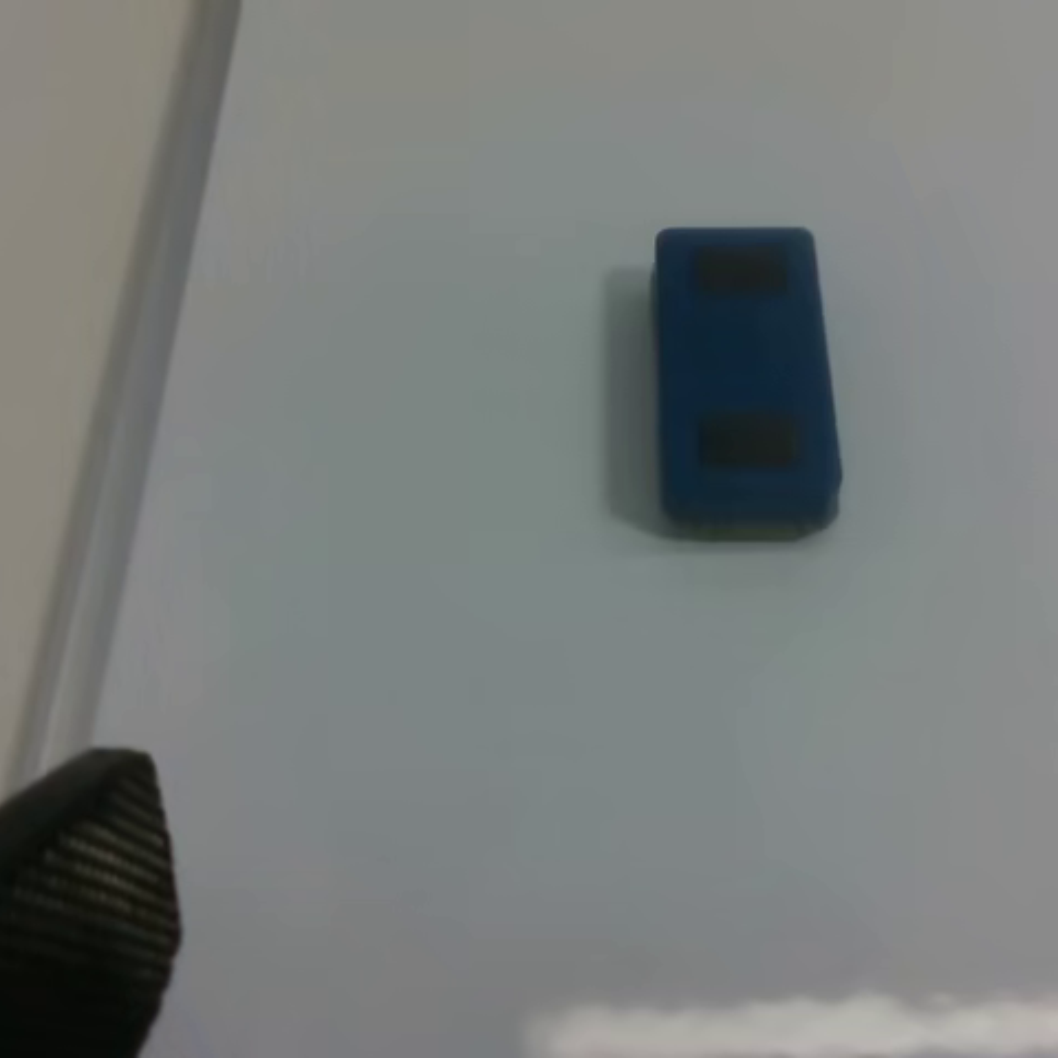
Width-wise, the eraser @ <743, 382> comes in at 5 cm.
